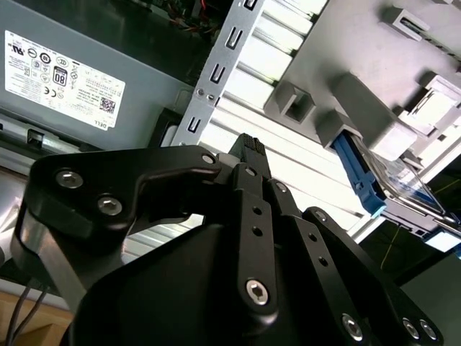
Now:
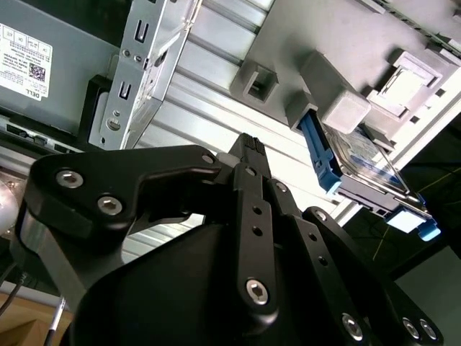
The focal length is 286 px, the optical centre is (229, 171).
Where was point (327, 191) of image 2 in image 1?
[372, 214]
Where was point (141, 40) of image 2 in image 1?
[216, 81]
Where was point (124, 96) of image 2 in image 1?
[192, 130]
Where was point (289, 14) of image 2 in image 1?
[325, 39]
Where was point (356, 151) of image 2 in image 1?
[392, 171]
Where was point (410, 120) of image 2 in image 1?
[438, 138]
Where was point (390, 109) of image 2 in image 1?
[420, 129]
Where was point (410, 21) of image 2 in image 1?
[444, 48]
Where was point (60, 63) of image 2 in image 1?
[131, 97]
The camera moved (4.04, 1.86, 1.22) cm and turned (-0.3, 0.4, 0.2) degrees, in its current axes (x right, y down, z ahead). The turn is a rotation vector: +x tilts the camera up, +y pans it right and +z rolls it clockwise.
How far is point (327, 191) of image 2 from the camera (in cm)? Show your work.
In image 1: (372, 214)
Lens distortion: small
Without the rotation = (372, 214) rotated by (0.3, -0.4, -0.2) degrees = (370, 212)
Parallax in x = 370 - 327 = 43 px
Pixels from centre = 370 - 229 = 141 px
Depth = (focal length · move right - pixels from centre · move ahead) / parallax = (286 · 4.04 - 141 · 1.22) / 43 = (1155.44 - 172.02) / 43 = 983.42 / 43 = 22.9 cm
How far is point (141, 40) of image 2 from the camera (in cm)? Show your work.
In image 1: (216, 81)
Lens distortion: small
Without the rotation = (216, 81) rotated by (0.3, -0.4, -0.2) degrees = (214, 79)
Parallax in x = 214 - 141 = 73 px
Pixels from centre = 214 - 229 = -15 px
Depth = (focal length · move right - pixels from centre · move ahead) / parallax = (286 · 4.04 - (-15) · 1.22) / 73 = (1155.44 - (-18.3)) / 73 = 1173.74 / 73 = 16.1 cm
